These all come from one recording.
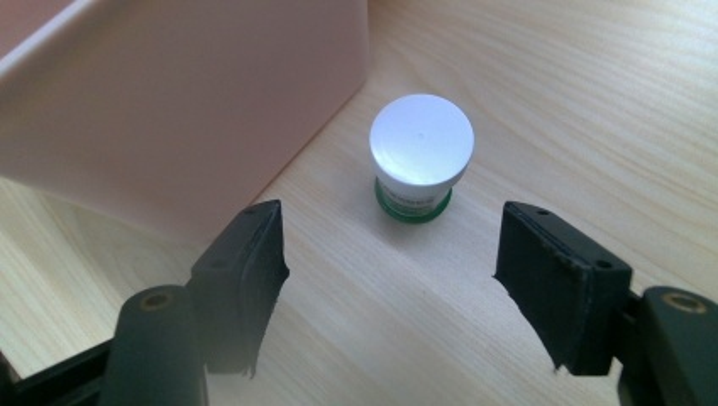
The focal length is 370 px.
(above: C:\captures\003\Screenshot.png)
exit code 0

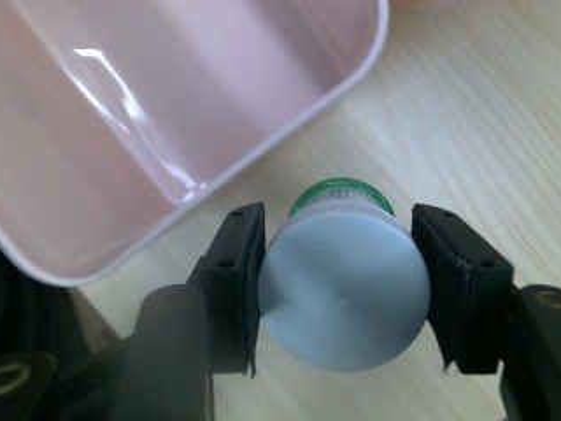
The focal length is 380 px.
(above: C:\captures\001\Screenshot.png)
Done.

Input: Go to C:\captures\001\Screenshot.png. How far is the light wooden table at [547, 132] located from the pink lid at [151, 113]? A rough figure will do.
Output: Looks like 10 inches.
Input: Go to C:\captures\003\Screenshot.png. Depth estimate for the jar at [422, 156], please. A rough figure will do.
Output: Around 5 inches.
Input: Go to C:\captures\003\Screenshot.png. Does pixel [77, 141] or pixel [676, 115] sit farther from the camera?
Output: That would be pixel [676, 115].
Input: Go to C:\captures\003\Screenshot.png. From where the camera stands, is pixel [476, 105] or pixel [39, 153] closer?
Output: Pixel [39, 153], it seems.
